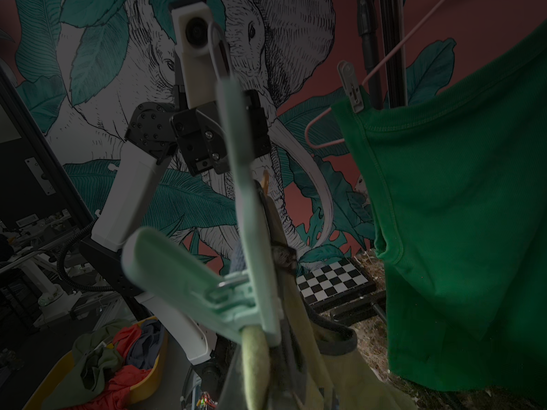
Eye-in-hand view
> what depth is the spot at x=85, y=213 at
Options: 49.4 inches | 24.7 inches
24.7 inches
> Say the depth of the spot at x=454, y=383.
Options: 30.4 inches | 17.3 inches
17.3 inches
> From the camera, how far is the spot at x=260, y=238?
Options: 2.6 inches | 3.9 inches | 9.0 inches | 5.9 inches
2.6 inches
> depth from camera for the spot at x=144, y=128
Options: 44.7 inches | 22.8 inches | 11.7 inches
11.7 inches
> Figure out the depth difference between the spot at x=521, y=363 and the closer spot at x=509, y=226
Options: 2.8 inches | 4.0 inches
2.8 inches
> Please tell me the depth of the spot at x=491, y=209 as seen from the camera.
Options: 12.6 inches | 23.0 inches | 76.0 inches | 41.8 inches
12.6 inches
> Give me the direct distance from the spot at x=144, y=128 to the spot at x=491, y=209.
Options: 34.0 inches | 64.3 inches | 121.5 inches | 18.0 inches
18.0 inches
